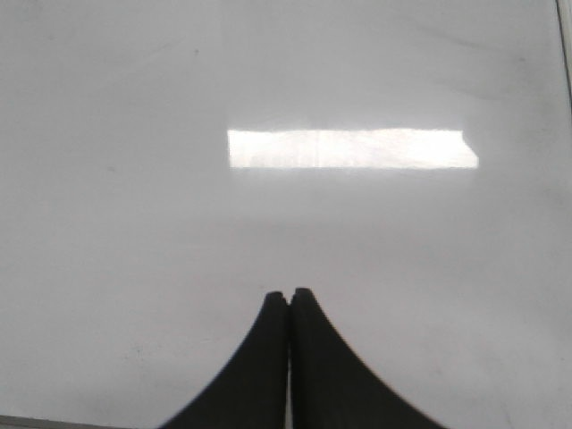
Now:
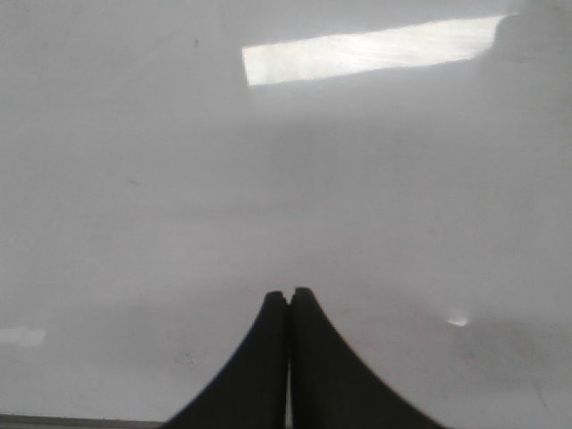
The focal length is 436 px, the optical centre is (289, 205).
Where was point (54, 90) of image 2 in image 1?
[53, 78]
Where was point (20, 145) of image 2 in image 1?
[6, 123]
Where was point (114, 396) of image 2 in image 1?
[50, 392]
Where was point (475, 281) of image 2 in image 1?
[443, 292]
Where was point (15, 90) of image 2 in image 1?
[14, 74]
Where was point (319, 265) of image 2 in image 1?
[290, 265]
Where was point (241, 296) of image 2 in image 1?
[206, 291]
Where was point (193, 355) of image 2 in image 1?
[145, 352]
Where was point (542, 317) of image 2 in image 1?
[509, 334]
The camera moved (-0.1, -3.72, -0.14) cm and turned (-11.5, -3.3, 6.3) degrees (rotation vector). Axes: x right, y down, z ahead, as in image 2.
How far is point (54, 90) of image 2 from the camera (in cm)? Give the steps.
Match in image 1: (53, 78)
Lens distortion: small
With the camera's turn undone = (53, 78) rotated by (11.5, 3.3, -6.3) degrees = (50, 9)
Shift in y = 9 - 90 = -81 px
Pixels from centre = 9 - 205 = -196 px
Depth = (focal length * move down - pixels from centre * move ahead) / shift = (436 * (-3.72) - (-196) * (-0.14)) / (-81) = (-1621.92 - 27.44) / (-81) = -1649.36 / (-81) = 20.4 cm
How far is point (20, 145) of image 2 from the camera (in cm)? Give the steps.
Match in image 1: (6, 123)
Lens distortion: small
With the camera's turn undone = (6, 123) rotated by (11.5, 3.3, -6.3) degrees = (15, 64)
Shift in y = 64 - 145 = -81 px
Pixels from centre = 64 - 205 = -141 px
Depth = (focal length * move down - pixels from centre * move ahead) / shift = (436 * (-3.72) - (-141) * (-0.14)) / (-81) = (-1621.92 - 19.74) / (-81) = -1641.66 / (-81) = 20.3 cm
